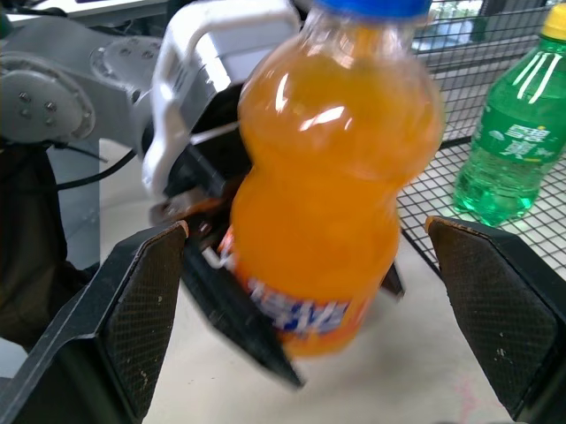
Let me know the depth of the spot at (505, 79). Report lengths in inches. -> Approx. 9.8 in
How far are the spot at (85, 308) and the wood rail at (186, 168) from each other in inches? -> No wood rail in view
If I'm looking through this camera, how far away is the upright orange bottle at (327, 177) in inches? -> Approx. 3.5 in
